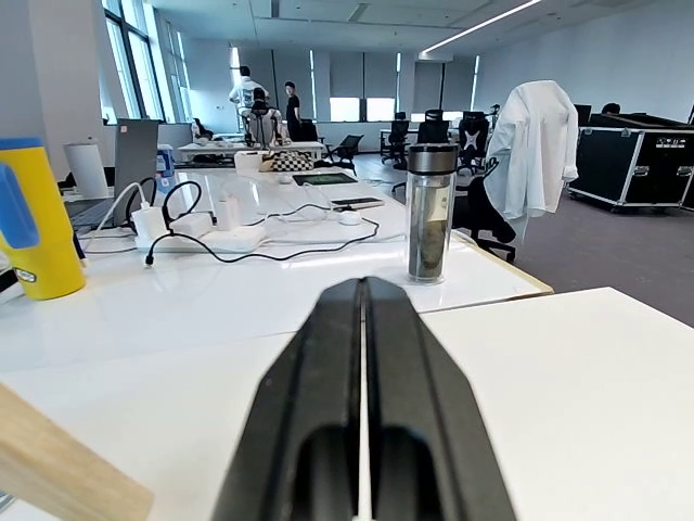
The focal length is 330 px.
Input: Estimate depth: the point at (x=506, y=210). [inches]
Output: Approximately 61.5 in
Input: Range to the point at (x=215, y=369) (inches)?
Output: Approximately 12.4 in
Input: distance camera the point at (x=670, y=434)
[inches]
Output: Approximately 9.5 in
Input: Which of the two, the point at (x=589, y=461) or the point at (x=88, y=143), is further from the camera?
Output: The point at (x=88, y=143)
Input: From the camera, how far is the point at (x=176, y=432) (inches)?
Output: Approximately 9.9 in
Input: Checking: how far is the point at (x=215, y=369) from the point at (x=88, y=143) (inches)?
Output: Approximately 42.6 in
